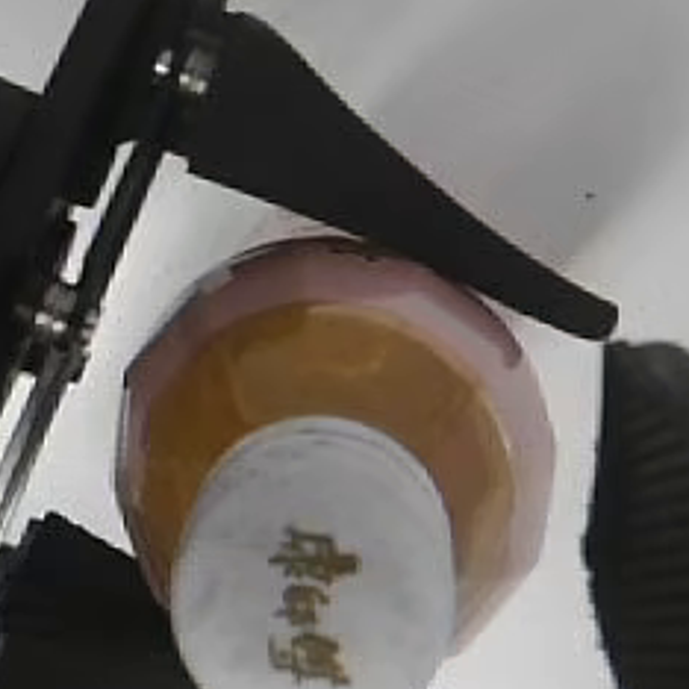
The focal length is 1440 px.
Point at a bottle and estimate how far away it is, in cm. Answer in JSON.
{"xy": [334, 475], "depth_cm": 14.8}
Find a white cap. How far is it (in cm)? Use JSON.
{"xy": [313, 569], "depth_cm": 14.5}
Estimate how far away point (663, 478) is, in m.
0.102
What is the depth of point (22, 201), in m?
0.188
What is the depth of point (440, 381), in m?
0.188
